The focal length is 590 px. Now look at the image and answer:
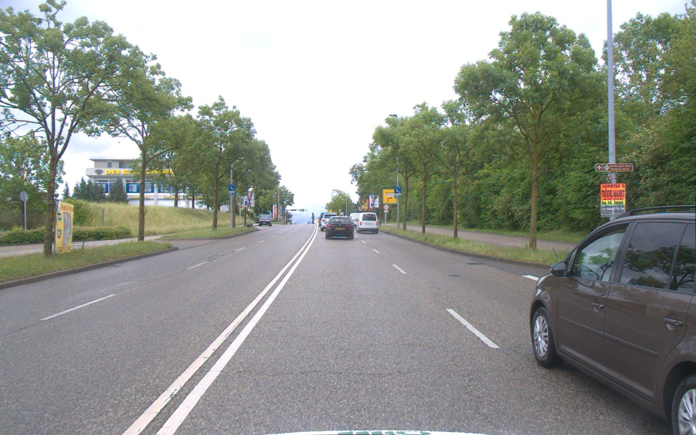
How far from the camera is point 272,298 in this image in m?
10.8

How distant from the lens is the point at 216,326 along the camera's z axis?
8203mm

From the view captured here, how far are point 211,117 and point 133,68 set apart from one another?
1168 inches

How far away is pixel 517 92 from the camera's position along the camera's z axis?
800 inches

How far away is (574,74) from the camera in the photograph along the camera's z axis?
18.6 m

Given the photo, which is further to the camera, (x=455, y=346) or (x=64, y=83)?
(x=64, y=83)

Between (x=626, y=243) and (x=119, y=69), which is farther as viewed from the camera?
(x=119, y=69)

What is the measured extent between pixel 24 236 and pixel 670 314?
36.5 meters

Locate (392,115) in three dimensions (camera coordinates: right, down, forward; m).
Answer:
(3.26, -7.81, 48.80)

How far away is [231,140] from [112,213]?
11.1 metres

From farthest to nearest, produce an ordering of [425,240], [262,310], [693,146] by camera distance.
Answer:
[425,240]
[693,146]
[262,310]

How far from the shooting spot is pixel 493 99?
19.8 m

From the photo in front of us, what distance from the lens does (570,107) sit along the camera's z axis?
21.0 m

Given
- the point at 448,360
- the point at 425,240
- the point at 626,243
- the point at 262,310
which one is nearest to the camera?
the point at 626,243

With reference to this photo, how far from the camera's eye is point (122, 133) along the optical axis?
87.0ft

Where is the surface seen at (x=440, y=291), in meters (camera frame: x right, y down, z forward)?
(1.80, 1.54, 12.19)

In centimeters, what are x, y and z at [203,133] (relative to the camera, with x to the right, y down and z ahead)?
(-1175, -600, 4585)

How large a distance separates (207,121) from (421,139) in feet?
71.5

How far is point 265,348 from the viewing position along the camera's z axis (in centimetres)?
686

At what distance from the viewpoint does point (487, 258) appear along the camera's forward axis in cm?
2171

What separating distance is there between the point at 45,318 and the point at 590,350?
822 centimetres

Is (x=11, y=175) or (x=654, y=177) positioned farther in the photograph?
(x=11, y=175)

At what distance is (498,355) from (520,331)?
166 centimetres
